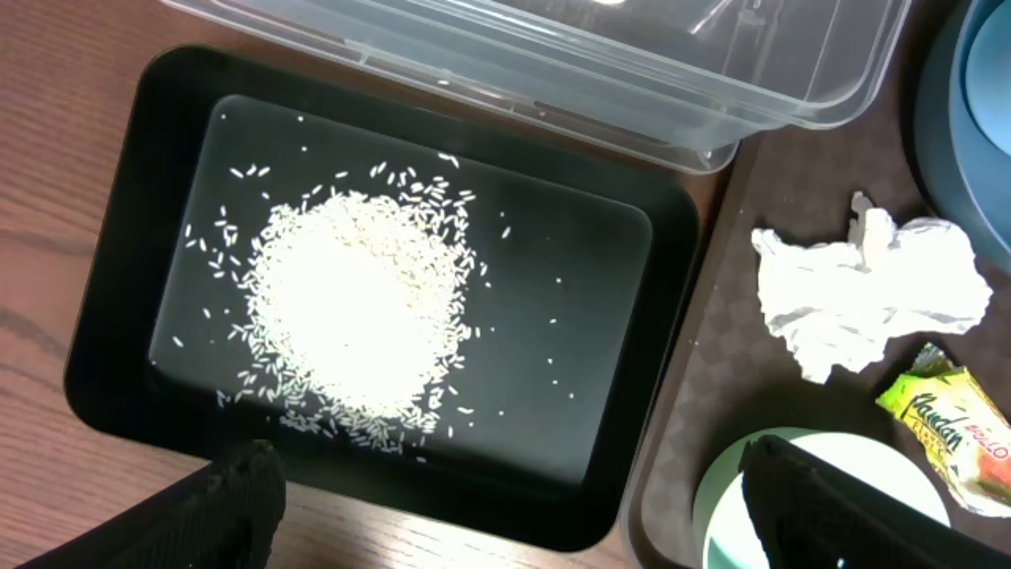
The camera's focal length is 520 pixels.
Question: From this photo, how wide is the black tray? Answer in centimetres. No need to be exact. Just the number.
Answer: 20

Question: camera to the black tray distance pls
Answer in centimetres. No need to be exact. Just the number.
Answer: 28

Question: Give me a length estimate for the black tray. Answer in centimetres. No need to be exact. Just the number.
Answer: 28

